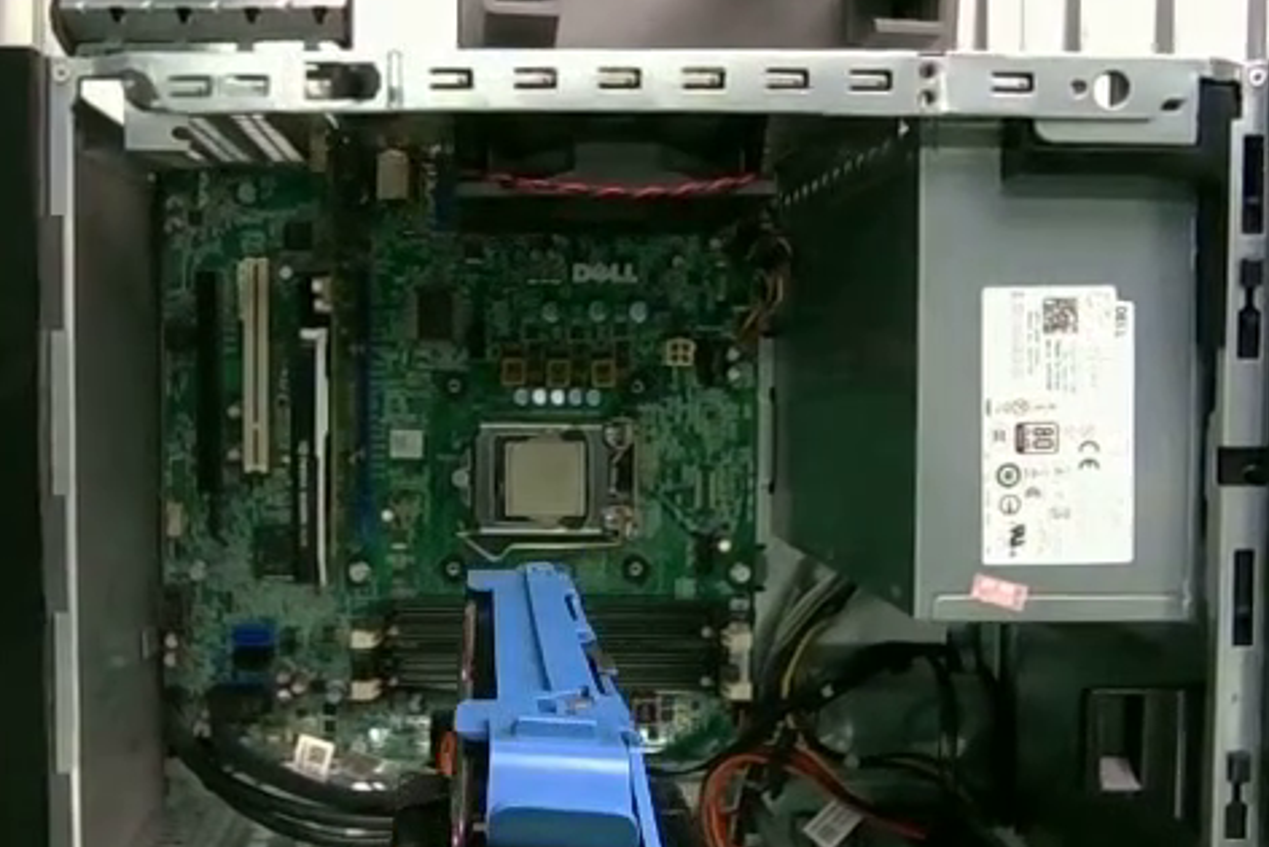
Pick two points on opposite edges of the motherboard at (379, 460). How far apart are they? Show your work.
Actual size ≈ 24.2 cm
Opposite edges: (166, 463), (757, 456)
Size in pixels = √((757 - 166)² + (463 - 456)²) = 591 px
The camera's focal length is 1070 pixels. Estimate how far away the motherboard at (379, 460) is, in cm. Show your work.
Distance from the camera = focal length · actual size / size in pixels = 1070 · 24.2 / 591 = 43.8 cm
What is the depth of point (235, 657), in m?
0.430
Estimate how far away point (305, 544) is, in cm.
36.6
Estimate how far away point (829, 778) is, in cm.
39.9
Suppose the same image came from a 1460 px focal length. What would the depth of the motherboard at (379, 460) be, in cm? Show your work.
Distance from the camera = focal length · actual size / size in pixels = 1460 · 24.2 / 591 = 59.8 cm
